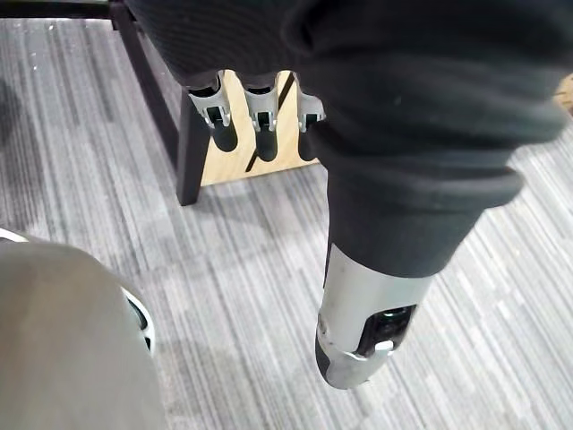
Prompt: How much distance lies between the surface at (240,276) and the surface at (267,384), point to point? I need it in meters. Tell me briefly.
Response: The distance from the surface at (240,276) to the surface at (267,384) is 0.203 meters.

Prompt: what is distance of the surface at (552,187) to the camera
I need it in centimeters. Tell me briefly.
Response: The estimated depth of the surface at (552,187) from the camera is 116.8 centimeters.

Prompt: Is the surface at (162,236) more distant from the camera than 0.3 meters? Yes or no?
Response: yes

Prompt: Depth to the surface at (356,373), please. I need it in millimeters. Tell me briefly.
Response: In this image, the depth of the surface at (356,373) is roughly 117 millimeters.

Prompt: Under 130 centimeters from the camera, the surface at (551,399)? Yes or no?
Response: yes

